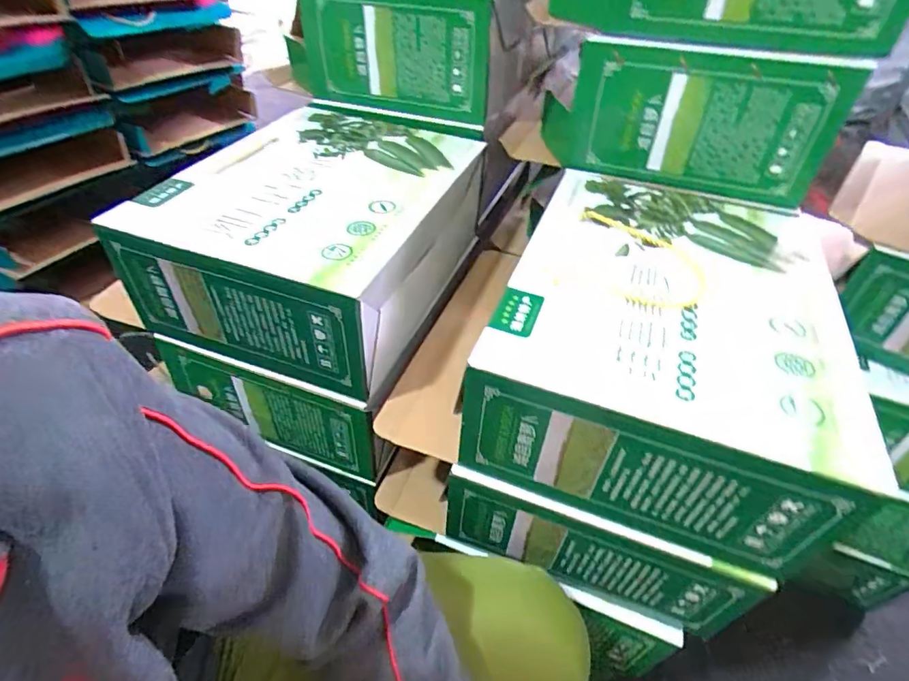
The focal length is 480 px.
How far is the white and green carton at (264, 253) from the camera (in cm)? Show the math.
Edges: (91, 223), (475, 223)
Physical size ≈ 44.9 cm
Apparent size = 475 − 91 = 384 px
Depth = focal length × physical size ÷ apparent size = 480 × 44.9 ÷ 384 = 56.1 cm
